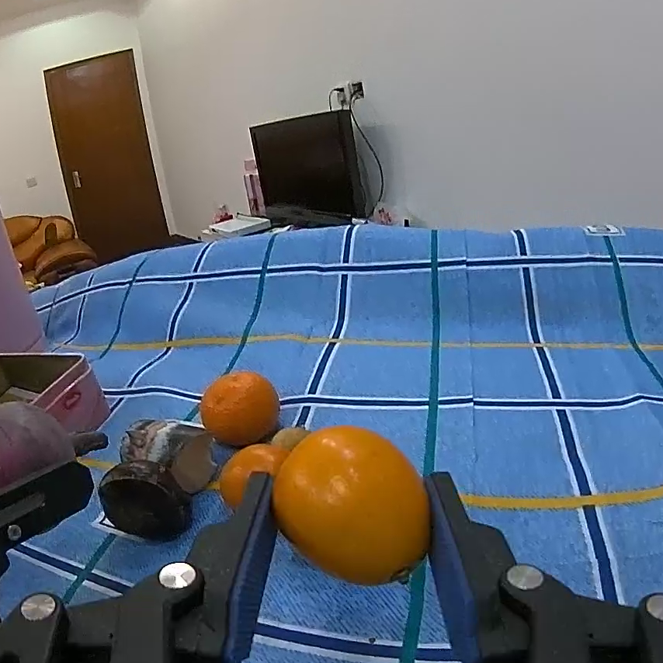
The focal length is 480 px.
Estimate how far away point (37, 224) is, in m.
3.241
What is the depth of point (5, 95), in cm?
292.3
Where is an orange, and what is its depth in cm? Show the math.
Location: (347, 495)
Opposite edges: (305, 556), (405, 456)
Apparent span = √((405 - 305)² + (556 - 456)²) = 141 px
Physical span ≈ 3.2 cm
Depth = focal length × physical span / apparent span = 480 × 3.2 / 141 = 10.9 cm
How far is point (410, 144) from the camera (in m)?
1.621
